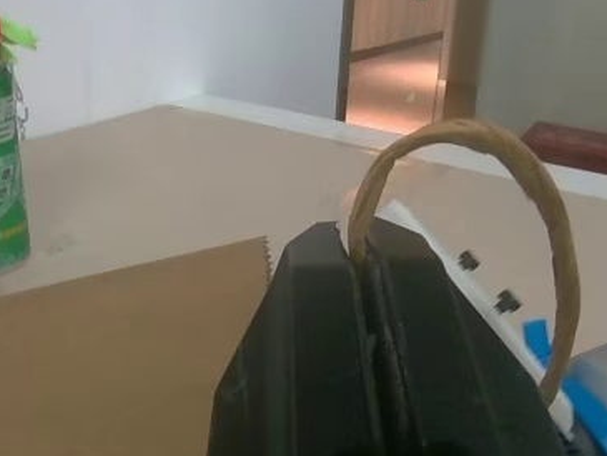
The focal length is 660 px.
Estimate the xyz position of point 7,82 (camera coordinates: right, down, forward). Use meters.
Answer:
(-0.199, -0.098, 0.435)

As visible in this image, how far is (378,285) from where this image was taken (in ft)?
0.241

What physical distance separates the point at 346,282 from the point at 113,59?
32.37 inches

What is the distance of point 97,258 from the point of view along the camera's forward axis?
1.587ft

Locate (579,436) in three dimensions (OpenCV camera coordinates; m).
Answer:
(0.072, 0.055, 0.175)

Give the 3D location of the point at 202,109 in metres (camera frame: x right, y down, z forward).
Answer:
(-0.142, -0.167, 0.912)

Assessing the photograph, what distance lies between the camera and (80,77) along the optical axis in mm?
789

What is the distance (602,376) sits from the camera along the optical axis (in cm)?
19.3

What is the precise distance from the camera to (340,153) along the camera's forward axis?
2.519 ft

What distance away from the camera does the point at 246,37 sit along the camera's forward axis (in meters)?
1.060

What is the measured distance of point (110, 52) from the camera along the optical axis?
0.818 metres

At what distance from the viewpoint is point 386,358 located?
0.065m

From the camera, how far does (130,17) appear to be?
833mm
